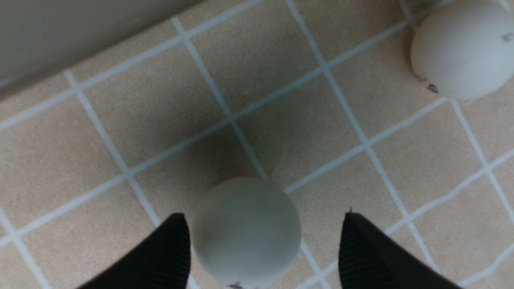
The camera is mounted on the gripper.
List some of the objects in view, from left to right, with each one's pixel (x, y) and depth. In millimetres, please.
white ball: [246, 233]; 116 mm
white ball: [464, 49]; 134 mm

